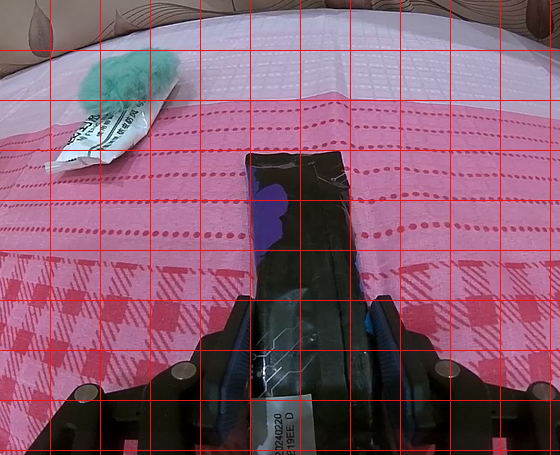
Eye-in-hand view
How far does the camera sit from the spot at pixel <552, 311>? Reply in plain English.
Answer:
Maybe 0.110m.
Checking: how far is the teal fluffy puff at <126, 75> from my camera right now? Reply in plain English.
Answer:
Looks like 0.186m.
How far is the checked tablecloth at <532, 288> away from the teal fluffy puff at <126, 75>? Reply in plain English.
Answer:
They're about 0.250m apart.
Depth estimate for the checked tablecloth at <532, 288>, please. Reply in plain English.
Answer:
Looks like 0.118m.
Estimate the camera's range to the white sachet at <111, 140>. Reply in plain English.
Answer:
That's 0.180m.
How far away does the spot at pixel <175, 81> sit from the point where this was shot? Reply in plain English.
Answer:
0.215m, roughly.
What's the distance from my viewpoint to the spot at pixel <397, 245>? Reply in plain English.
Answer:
It's roughly 0.139m from the lens.
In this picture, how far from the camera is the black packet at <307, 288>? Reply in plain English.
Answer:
Close to 0.112m.
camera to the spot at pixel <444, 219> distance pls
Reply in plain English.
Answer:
Around 0.144m.
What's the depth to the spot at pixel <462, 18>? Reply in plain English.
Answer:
I'd say 0.319m.
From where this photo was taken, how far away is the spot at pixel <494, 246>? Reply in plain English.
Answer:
That's 0.133m.
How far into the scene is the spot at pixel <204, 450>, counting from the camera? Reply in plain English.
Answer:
I'd estimate 0.097m.
